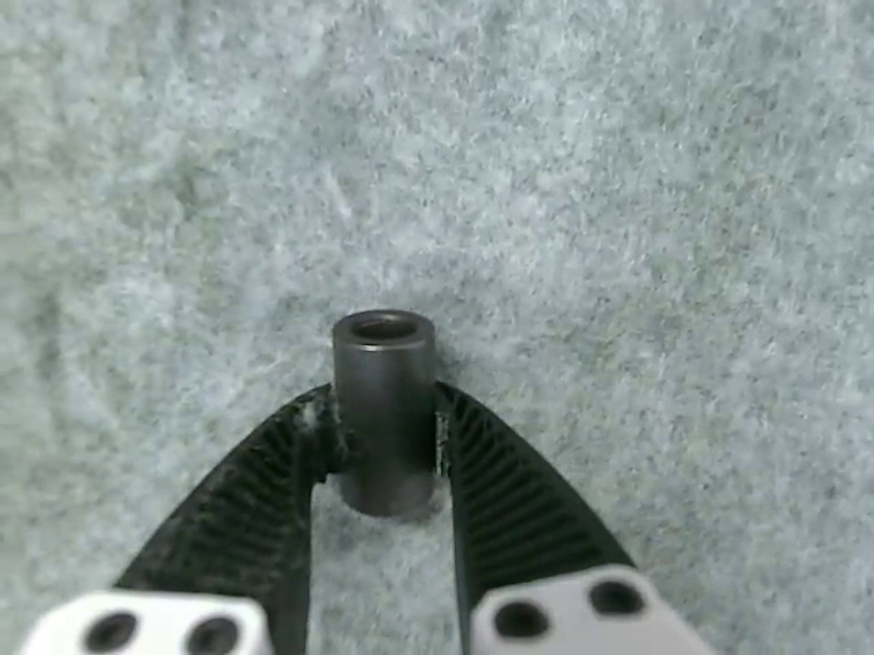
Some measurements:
[INFO] est. length of the upright dark sleeve seen at x=384, y=411: 4 cm
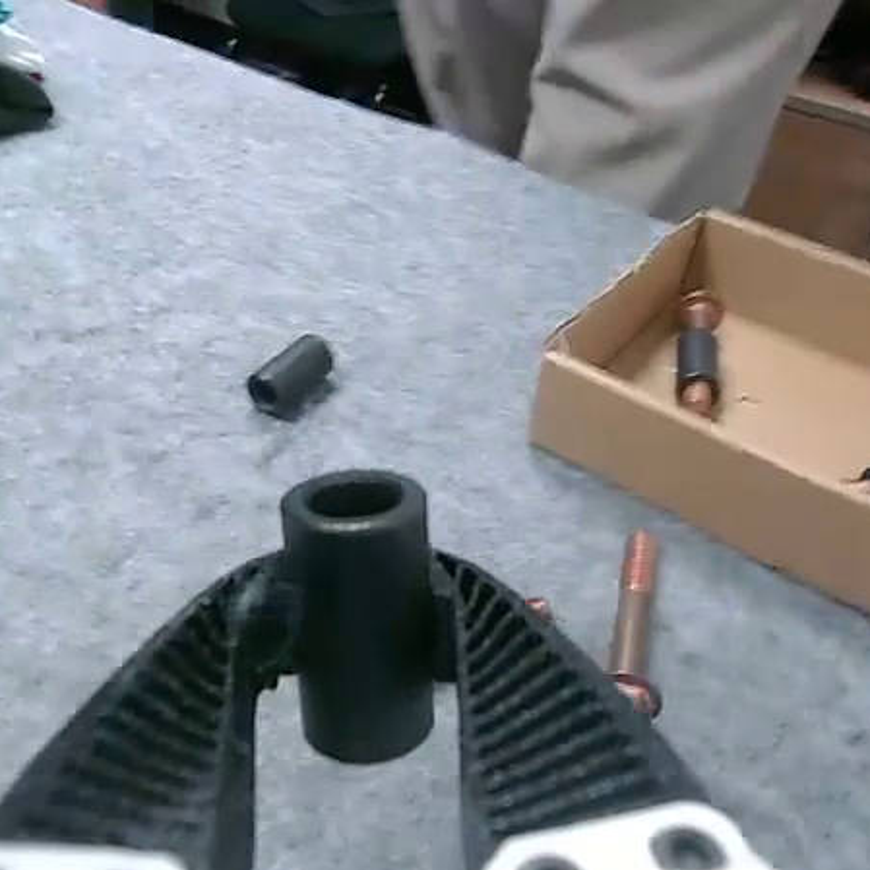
[INFO] est. length of the black sleeve seen at x=357, y=609: 4 cm
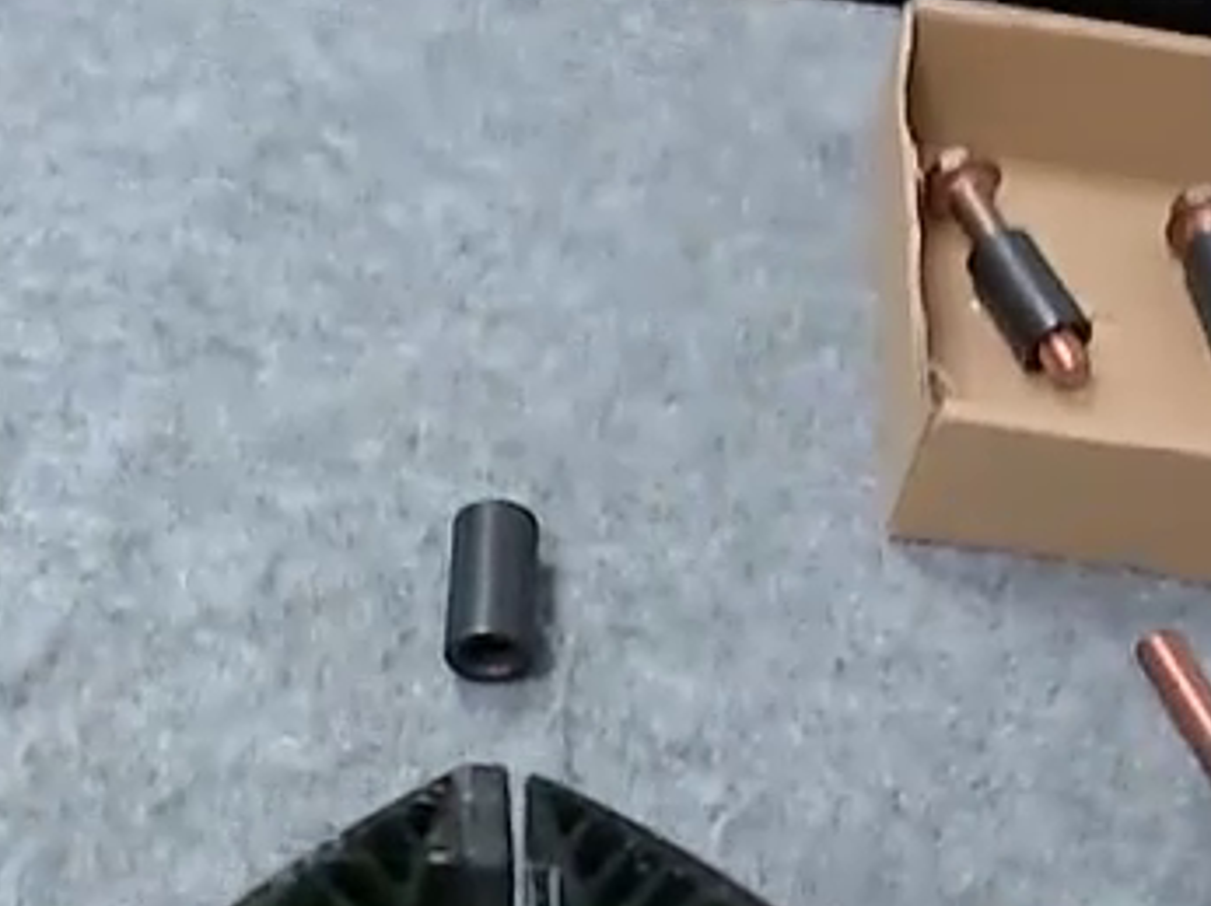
[INFO] est. length of the sleeve seen at x=491, y=585: 4 cm
